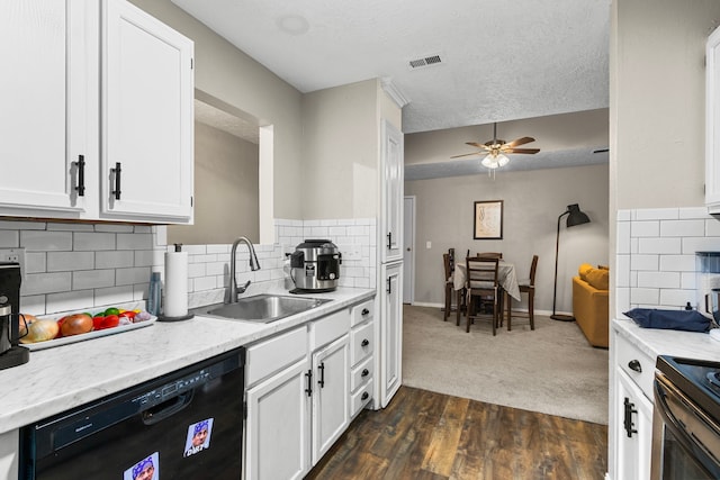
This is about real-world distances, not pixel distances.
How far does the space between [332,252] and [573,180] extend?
4662 mm

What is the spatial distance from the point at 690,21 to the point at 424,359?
3043mm

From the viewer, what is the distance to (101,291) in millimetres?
1410

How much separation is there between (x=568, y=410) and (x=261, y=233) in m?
2.56

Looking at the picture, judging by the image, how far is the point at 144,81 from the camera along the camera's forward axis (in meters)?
1.30

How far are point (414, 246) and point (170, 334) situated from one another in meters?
5.22

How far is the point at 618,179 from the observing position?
166 cm

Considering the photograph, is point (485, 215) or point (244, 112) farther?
point (485, 215)

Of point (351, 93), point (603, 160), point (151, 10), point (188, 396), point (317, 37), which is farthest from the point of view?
point (603, 160)

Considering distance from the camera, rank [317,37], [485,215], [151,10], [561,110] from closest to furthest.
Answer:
[151,10]
[317,37]
[561,110]
[485,215]

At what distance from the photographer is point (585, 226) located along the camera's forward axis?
17.0 feet

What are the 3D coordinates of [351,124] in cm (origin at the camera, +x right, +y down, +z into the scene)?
(-6, -86, 253)

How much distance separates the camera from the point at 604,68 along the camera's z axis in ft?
7.68

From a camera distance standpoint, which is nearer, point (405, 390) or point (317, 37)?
point (317, 37)

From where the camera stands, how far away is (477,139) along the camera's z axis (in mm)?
4711

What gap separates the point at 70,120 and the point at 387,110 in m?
2.03

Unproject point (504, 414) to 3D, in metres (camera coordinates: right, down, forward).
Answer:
(1.04, 1.25, 2.43)

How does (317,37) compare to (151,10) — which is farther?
(317,37)

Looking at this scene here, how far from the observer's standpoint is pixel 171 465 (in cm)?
103

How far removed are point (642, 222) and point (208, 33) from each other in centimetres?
246

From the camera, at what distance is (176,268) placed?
4.91 ft

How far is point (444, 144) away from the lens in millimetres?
4805

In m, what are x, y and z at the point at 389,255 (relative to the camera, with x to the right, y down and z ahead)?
(0.23, 0.12, 2.67)
